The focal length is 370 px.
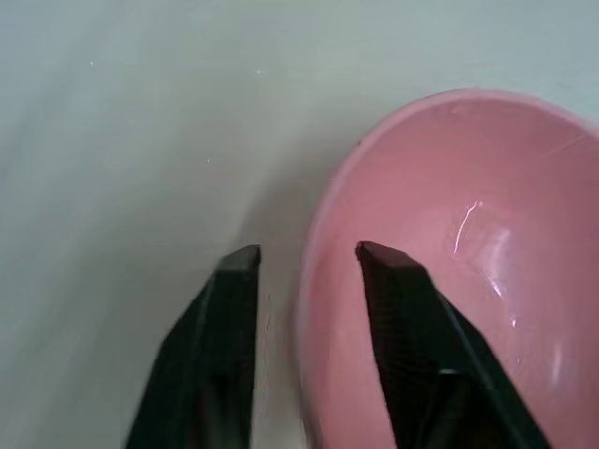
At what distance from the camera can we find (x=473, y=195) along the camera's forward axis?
0.446 feet

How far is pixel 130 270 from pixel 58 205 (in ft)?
0.12

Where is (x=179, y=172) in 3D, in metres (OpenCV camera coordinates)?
(-0.047, -0.021, 0.150)

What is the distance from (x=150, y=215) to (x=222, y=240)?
0.097 feet

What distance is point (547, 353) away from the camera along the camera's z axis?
13.7 cm

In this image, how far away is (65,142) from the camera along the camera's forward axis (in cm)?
14.4

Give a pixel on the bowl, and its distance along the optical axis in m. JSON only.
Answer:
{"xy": [468, 234], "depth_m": 0.140}

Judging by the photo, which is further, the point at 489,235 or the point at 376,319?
the point at 489,235

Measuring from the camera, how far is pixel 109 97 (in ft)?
0.50

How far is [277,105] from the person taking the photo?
6.54 inches

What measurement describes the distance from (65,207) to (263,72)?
101mm

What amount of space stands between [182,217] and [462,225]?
10.8 cm

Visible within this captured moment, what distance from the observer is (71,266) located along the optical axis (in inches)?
5.20

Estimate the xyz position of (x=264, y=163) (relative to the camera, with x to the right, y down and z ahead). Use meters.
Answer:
(-0.013, -0.026, 0.157)

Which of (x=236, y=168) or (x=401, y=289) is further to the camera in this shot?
(x=236, y=168)

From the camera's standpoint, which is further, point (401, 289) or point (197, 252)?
point (197, 252)

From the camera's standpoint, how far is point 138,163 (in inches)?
5.81

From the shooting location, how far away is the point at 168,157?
0.15 meters
